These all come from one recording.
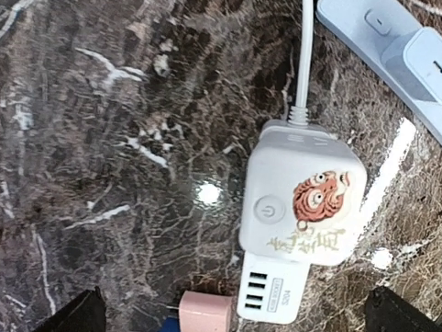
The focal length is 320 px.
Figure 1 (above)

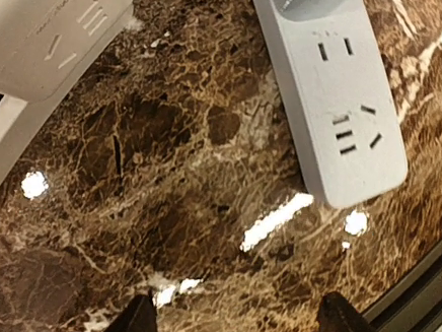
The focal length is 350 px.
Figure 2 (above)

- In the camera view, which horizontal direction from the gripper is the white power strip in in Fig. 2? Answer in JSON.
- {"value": "right"}
